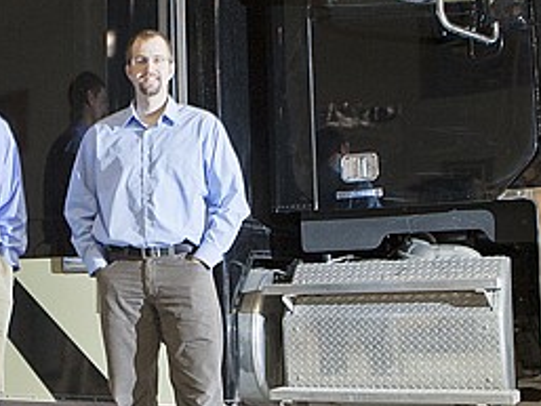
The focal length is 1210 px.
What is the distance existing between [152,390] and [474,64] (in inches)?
66.7

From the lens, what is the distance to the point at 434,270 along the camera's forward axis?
431 centimetres

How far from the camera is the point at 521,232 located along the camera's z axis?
4.54 m

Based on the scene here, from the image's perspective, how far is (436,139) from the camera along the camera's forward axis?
4535 millimetres

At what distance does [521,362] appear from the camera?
4549 mm

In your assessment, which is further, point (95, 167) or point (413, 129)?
point (413, 129)

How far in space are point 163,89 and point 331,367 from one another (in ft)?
3.90

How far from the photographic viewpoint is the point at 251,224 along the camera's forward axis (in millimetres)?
4724

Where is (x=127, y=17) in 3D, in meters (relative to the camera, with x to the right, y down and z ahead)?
(-0.53, -0.69, 4.49)

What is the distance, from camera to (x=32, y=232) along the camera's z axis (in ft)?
15.0

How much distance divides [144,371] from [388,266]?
3.43ft

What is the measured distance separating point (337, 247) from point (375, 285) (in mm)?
529

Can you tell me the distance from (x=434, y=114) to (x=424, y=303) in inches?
29.0

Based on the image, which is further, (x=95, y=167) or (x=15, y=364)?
(x=15, y=364)

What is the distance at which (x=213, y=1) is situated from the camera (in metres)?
4.67

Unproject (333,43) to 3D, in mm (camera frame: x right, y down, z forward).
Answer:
(240, -614, 4686)

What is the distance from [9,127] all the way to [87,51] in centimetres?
40

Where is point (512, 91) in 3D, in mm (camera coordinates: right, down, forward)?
(861, -402, 4451)

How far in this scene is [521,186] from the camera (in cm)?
442

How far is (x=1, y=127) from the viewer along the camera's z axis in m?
4.03
